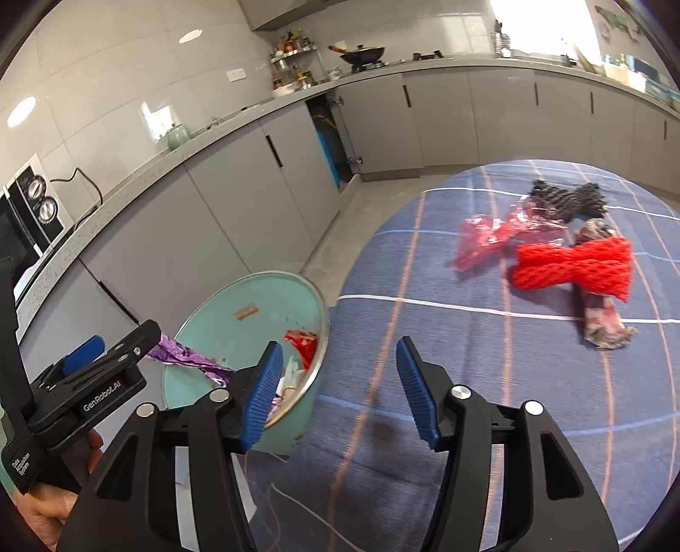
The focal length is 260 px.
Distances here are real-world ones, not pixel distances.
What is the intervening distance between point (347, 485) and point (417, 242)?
21.9 cm

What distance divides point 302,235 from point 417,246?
3.194 feet

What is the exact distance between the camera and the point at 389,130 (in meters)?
1.461

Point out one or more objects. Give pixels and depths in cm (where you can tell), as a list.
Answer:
- red net [574,268]
- table [489,382]: 13.9 cm

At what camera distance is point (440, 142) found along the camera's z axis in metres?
1.396

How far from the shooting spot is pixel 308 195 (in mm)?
1188

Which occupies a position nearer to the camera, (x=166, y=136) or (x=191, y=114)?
(x=166, y=136)

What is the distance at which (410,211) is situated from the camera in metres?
0.294

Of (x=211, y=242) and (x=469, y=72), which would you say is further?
(x=469, y=72)

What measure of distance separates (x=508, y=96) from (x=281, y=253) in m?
1.536

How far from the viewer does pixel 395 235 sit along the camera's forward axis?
271 mm

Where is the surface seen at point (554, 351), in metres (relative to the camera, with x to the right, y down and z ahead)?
(0.157, 0.052, 0.134)

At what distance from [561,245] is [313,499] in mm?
304

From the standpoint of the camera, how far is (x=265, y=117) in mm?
868

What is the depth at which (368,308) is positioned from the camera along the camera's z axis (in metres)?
0.212

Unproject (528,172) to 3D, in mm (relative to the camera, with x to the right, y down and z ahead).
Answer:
(282, -156, 284)

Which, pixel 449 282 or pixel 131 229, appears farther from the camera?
pixel 131 229

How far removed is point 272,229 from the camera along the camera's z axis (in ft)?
3.246
